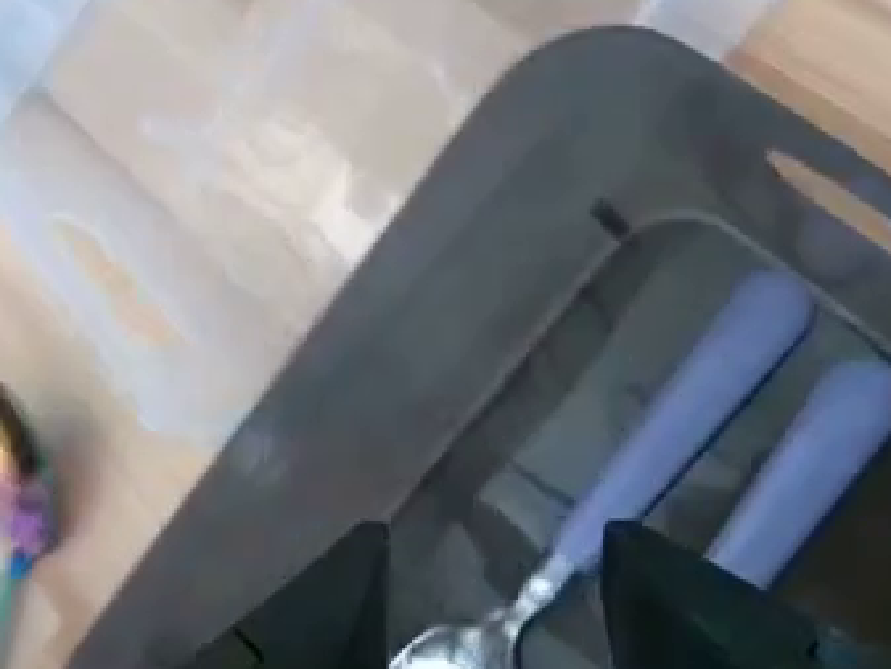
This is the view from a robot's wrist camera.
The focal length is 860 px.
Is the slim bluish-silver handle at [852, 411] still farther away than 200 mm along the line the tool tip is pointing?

No

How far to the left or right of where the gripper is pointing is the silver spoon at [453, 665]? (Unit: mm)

Left by 4 mm

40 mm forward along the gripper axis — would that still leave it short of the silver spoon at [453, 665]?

Yes

